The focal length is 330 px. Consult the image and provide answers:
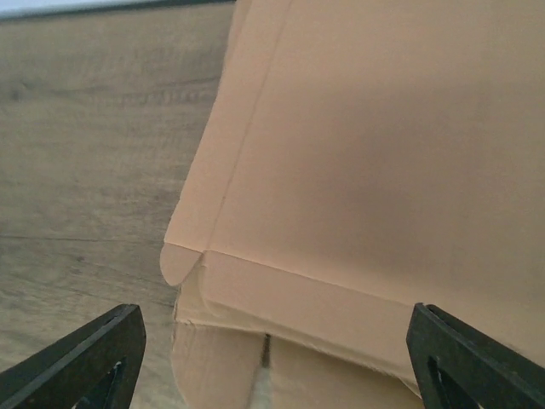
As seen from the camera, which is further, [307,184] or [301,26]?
[301,26]

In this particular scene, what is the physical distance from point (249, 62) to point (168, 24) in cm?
12.4

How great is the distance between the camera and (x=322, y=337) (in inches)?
6.48

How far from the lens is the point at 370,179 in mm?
184

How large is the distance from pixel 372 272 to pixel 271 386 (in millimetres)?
80

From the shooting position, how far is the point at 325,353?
177 mm

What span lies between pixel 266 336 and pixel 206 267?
0.176 ft

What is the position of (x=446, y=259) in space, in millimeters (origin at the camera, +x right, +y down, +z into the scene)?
(86, 27, 161)

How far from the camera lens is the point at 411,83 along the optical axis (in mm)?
193

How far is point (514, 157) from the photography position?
0.544 ft

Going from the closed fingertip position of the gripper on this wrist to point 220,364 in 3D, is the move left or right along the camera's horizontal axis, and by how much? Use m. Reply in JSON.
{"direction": "left", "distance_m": 0.030}

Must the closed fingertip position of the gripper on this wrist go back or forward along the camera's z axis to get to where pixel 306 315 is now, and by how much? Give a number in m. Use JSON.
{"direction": "forward", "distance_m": 0.076}

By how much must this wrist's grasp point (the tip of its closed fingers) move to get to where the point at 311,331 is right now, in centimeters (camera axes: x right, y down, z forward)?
(1.9, 3.0, 7.2)

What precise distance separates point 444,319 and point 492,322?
0.088 metres

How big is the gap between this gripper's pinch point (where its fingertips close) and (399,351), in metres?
0.089

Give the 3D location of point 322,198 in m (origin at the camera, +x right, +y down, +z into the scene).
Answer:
(0.029, -0.003, 0.189)

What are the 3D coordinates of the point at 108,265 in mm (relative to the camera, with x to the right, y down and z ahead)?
(-118, 44, 239)

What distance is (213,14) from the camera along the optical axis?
11.56 inches

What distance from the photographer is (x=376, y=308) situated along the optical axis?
0.163m

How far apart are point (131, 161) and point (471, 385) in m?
0.257

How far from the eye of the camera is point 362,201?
0.182 meters

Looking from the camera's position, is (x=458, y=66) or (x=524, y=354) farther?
(x=458, y=66)

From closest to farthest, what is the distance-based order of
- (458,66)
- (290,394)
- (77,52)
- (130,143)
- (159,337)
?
(290,394) → (458,66) → (159,337) → (130,143) → (77,52)

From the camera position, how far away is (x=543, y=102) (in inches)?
6.67

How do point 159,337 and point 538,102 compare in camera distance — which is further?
point 159,337

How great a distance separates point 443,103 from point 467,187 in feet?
0.166

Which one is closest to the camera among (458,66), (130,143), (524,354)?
(524,354)
